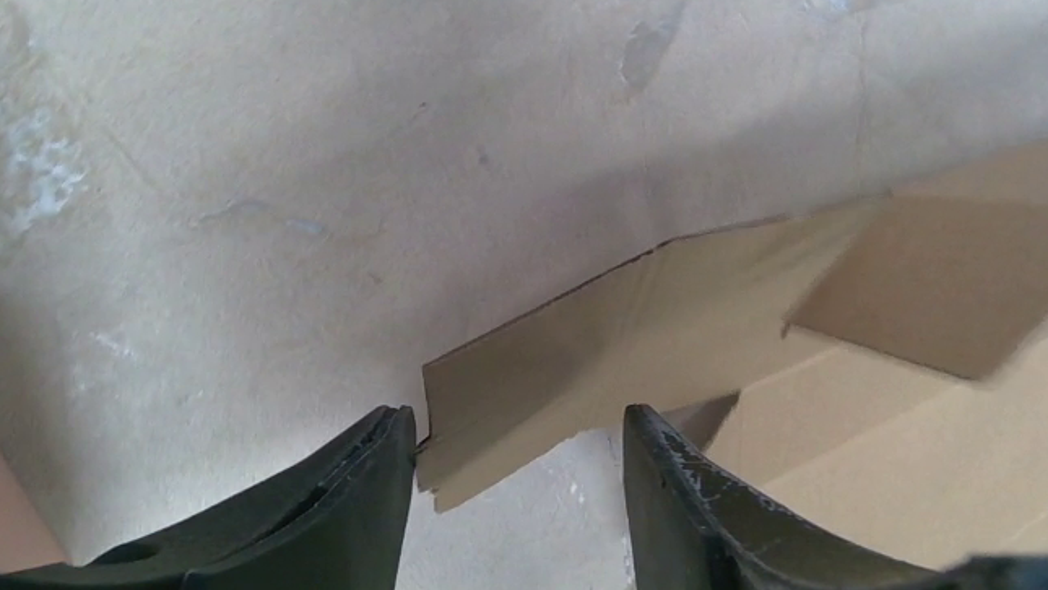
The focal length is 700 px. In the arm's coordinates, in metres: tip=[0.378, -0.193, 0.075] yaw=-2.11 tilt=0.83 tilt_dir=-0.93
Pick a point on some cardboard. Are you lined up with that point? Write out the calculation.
Cardboard: pixel (928, 273)
Where the gripper would land if lowered straight down: (445, 375)
Error right in the picture ≈ 0.092 m
Error up in the picture ≈ 0.031 m
Picture right, in the arm's axes = (cos(yaw), sin(yaw)) = (cos(-2.11), sin(-2.11)) = (-0.513, -0.858)
Picture up, in the arm's axes = (-sin(yaw), cos(yaw)) = (0.858, -0.513)
Move = error right × picture right + error up × picture up = 0.092 × (-0.513, -0.858) + 0.031 × (0.858, -0.513) = (-0.021, -0.095) m
Goal = tip + move = (0.378, -0.193) + (-0.021, -0.095) = (0.357, -0.288) m
Length of the move = √((-0.021)² + (-0.095)²) = 0.097 m
Lined up (within 0.02 m)? 0.097 ≥ 0.02, so no
